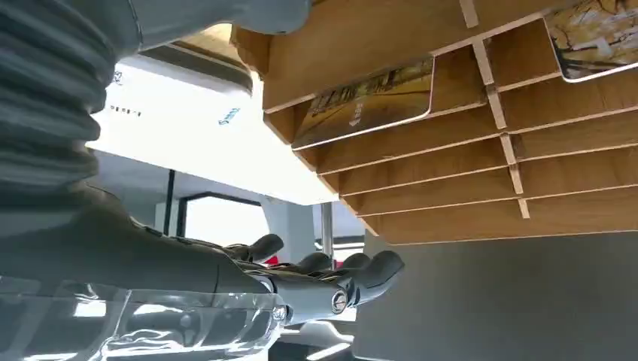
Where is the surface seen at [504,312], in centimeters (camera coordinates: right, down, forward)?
(15.3, 10.8, 26.8)

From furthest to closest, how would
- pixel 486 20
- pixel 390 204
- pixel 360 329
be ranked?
pixel 360 329 > pixel 390 204 > pixel 486 20

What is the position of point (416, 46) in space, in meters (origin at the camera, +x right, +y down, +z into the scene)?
(0.037, -0.052, 0.123)

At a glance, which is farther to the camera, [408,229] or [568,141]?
[408,229]

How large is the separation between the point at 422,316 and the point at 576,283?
12.4 cm

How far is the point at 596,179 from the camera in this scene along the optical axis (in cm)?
15.8

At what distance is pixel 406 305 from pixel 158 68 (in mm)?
288

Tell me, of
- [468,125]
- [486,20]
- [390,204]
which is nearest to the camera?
[486,20]

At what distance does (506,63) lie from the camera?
5.04 inches

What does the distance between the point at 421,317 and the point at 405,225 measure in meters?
0.12

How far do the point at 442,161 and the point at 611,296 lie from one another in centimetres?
18.6

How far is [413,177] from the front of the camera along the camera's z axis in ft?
0.61

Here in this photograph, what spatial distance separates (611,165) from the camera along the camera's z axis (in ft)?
0.51

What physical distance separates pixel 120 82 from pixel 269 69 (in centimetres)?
12.9

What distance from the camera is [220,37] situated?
221 millimetres

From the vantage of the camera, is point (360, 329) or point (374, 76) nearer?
point (374, 76)

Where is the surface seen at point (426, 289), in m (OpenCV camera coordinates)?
(0.102, 0.102, 0.308)

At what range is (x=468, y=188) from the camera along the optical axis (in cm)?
18.9

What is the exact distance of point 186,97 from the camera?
250 millimetres

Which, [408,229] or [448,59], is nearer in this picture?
[448,59]

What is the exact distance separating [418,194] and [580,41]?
0.413 ft

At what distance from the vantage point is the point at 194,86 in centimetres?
23.5

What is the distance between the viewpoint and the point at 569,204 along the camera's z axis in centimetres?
18.3
